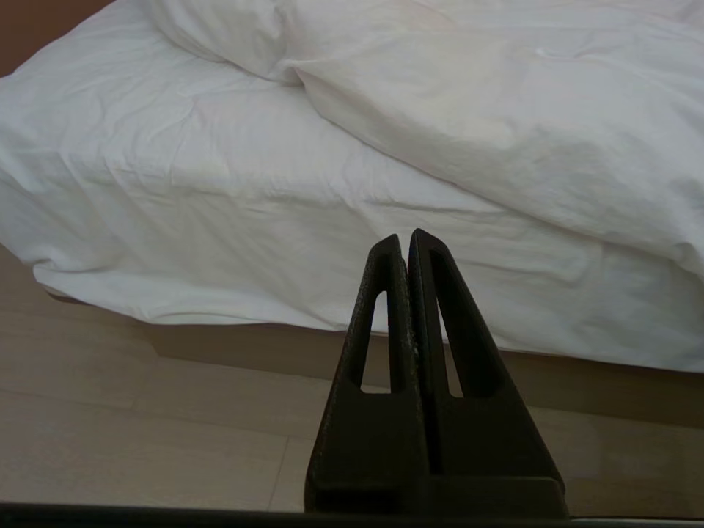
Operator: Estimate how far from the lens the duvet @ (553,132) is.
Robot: 48.5cm
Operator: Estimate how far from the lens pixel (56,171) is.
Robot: 65.6cm
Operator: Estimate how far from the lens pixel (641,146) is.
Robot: 46.4cm
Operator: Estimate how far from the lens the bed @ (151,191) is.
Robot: 63.3cm
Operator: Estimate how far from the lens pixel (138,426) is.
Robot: 95.0cm
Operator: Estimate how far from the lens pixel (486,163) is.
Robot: 51.0cm
